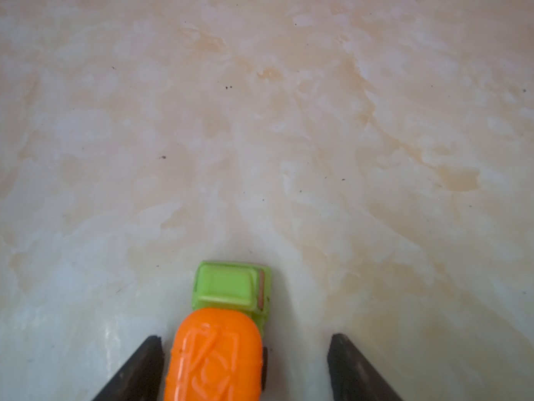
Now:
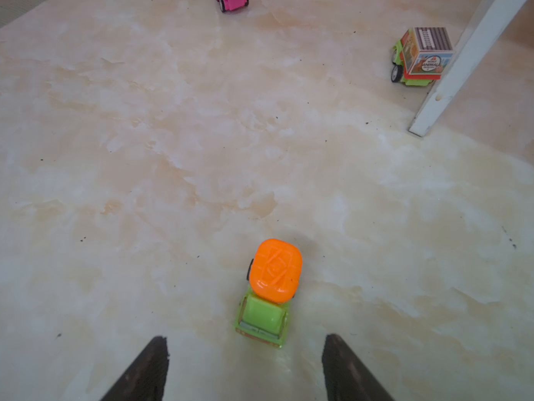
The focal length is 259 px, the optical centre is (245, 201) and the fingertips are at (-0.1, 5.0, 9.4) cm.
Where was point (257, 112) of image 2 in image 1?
[496, 71]
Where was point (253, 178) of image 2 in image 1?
[456, 140]
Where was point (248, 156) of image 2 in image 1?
[461, 112]
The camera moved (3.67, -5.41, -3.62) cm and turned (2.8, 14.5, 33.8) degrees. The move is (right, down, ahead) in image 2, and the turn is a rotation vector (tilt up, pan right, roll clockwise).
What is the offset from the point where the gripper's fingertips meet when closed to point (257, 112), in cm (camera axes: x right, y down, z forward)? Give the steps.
Same point in image 1: (496, 71)
Lens distortion: small
Corrected for the turn = (496, 71) rotated by (-2.8, -14.5, -33.8) degrees = (305, 22)
Shift in y = 22 − 112 = -90 px
Pixels from centre = 22 − 201 = -179 px
Depth = (focal length × move down − pixels from centre × move ahead) ÷ shift = (259 × (-5.41) − (-179) × (-3.62)) ÷ (-90) = (-1401.19 − 647.98) ÷ (-90) = -2049.17 ÷ (-90) = 22.8 cm
Right of the camera ≈ 1.0 cm
Down from the camera ≈ -7.3 cm
Offset = (right, down, depth) − fingertips = (1.0, -7.3, 22.8) − (-0.1, 5.0, 9.4) = (1.1, -12.3, 13.4) cm
Between the fingers? no
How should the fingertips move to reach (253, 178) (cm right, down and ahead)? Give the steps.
Same point in image 1: (456, 140)
Lens distortion: small
Corrected for the turn = (456, 140) rotated by (-2.8, -14.5, -33.8) degrees = (312, 85)
Shift in y = 85 − 178 = -93 px
Pixels from centre = 85 − 201 = -116 px
Depth = (focal length × move down − pixels from centre × move ahead) ÷ shift = (259 × (-5.41) − (-116) × (-3.62)) ÷ (-93) = (-1401.19 − 419.92) ÷ (-93) = -1821.11 ÷ (-93) = 19.6 cm
Right of the camera = (x − centre x) × depth ÷ focal length = (253 − 245) × 19.6 ÷ 259 = 0.6 cm
Down from the camera = (y − centre y) × depth ÷ focal length = (178 − 201) × 19.6 ÷ 259 = -1.7 cm
Offset = (right, down, depth) − fingertips = (0.6, -1.7, 19.6) − (-0.1, 5.0, 9.4) = (0.7, -6.7, 10.2) cm
Between the fingers? no
